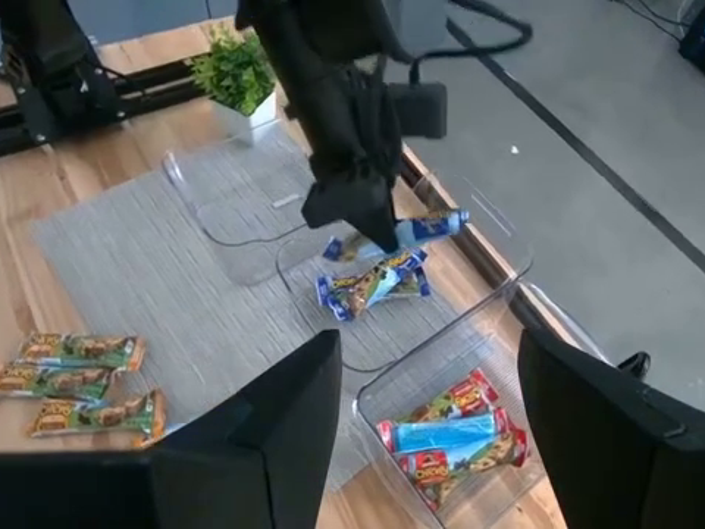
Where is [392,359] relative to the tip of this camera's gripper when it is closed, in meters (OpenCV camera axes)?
(0.030, 0.092, 0.448)

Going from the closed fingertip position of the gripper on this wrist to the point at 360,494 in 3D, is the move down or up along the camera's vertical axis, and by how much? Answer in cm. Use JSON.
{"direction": "down", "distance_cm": 21.1}

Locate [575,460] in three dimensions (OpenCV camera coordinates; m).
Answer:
(0.037, 0.033, 0.077)

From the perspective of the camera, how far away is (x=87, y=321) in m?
0.572

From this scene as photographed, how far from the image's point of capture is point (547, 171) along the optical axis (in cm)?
199.7

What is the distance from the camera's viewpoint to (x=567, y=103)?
2.246m

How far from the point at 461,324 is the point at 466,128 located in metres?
1.730

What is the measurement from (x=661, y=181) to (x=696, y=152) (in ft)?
1.034

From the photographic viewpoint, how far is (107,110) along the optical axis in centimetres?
72.2

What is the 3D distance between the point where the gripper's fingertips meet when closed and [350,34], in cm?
22.9

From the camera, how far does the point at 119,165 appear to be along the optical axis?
706 millimetres

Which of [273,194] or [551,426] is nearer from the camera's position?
[551,426]

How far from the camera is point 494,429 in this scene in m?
0.481

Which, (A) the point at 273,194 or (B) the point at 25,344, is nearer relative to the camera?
(B) the point at 25,344

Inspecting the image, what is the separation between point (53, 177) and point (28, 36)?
188 mm

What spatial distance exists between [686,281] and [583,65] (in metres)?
1.324

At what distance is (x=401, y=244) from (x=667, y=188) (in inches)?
80.95

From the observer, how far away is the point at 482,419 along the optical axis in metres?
0.488

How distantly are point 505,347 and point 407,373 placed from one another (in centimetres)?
12.8

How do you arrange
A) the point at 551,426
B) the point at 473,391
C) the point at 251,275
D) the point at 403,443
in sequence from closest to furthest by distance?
the point at 551,426 < the point at 403,443 < the point at 473,391 < the point at 251,275

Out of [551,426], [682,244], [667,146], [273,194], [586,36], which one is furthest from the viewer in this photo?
[586,36]

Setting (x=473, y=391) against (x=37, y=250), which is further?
(x=37, y=250)

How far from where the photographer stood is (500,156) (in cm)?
203.7

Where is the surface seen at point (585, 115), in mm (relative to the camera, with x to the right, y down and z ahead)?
(1118, -717, 2211)

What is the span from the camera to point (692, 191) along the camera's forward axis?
6.453 ft

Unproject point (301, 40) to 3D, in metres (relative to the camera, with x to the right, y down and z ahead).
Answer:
(-0.031, -0.140, 0.300)

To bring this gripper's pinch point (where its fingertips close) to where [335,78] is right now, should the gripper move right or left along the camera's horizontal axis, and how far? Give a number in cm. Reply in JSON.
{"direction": "left", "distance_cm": 2.9}
